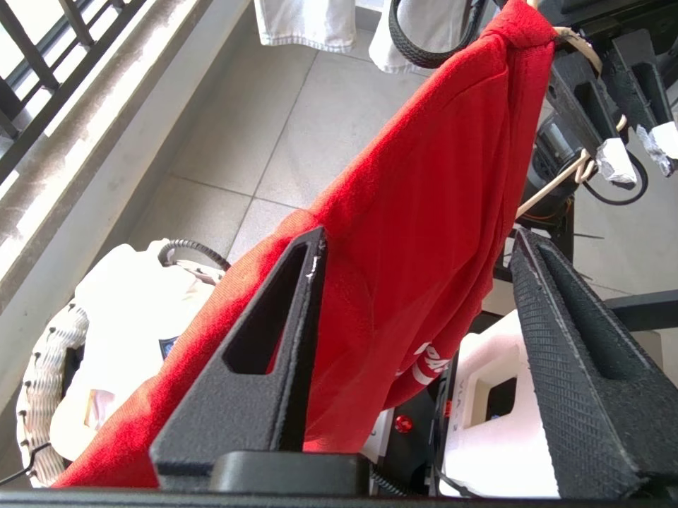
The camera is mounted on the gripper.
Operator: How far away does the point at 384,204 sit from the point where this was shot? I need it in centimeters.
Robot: 14.5 centimeters.
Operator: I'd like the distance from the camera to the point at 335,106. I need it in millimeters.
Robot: 1398 millimeters.
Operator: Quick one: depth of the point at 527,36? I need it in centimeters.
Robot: 15.1 centimeters.
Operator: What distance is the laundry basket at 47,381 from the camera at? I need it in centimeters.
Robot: 71.1 centimeters.
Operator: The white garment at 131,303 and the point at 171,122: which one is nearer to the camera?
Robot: The white garment at 131,303.
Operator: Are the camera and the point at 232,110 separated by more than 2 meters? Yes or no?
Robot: No.
